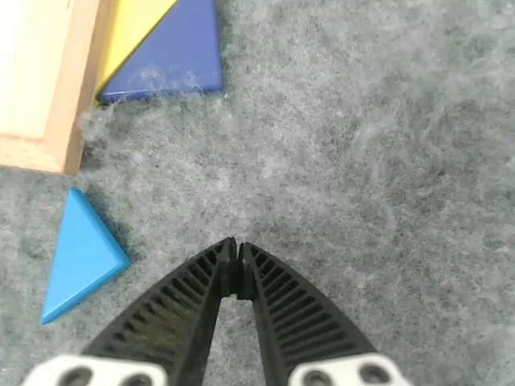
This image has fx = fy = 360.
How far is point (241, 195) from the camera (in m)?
0.141
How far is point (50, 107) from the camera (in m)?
0.135
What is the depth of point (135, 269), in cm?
13.6
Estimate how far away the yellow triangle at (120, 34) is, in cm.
14.2
